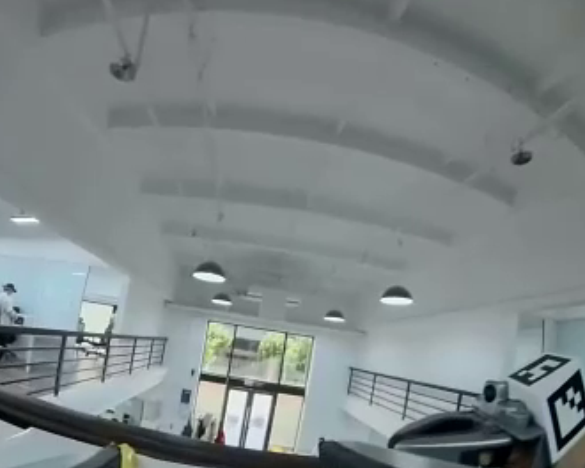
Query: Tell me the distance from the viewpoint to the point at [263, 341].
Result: 737.0 centimetres.
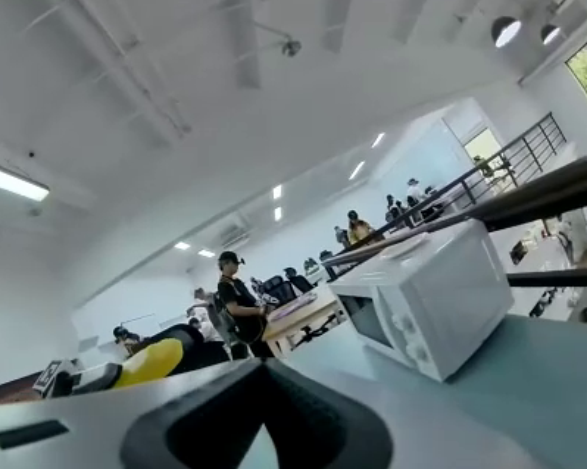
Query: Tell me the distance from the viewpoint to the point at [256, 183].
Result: 257.7 centimetres.
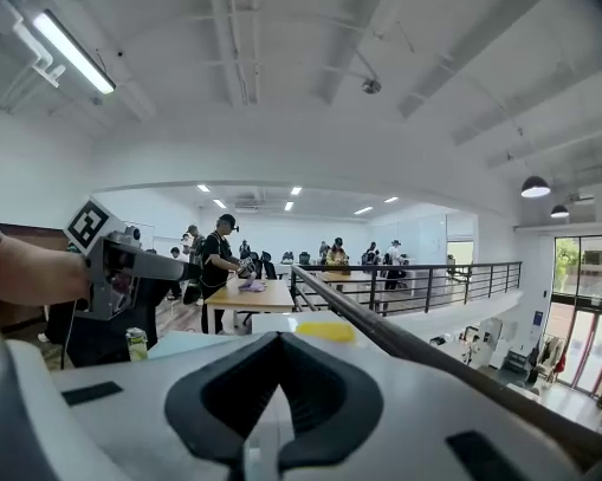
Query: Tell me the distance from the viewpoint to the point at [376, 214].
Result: 570.1 centimetres.
